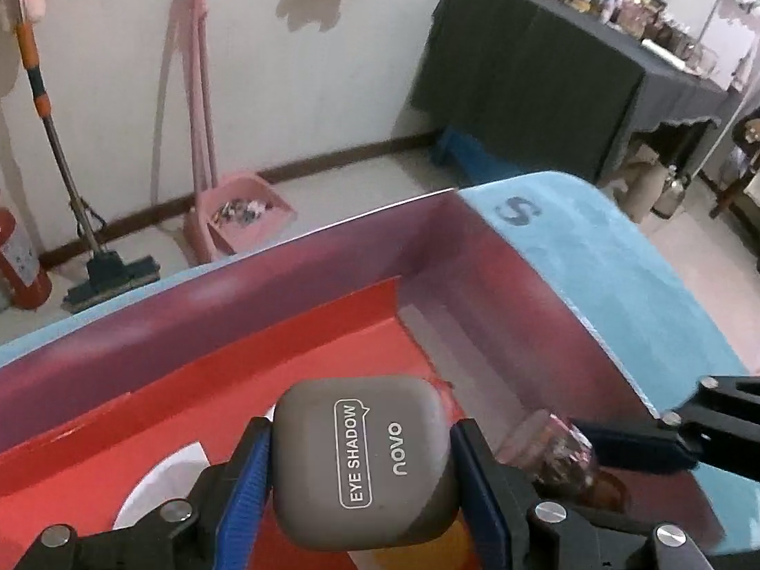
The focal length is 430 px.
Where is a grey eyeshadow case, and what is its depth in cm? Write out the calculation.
Location: (362, 460)
Endpoints: (272, 467), (450, 459)
Size in pixels = √((450 - 272)² + (467 - 459)²) = 178 px
Real size ≈ 4.6 cm
Depth = focal length · real size / size in pixels = 430 · 4.6 / 178 = 11.1 cm
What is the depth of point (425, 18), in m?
1.08
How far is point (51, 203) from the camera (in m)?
0.89
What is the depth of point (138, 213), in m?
1.09
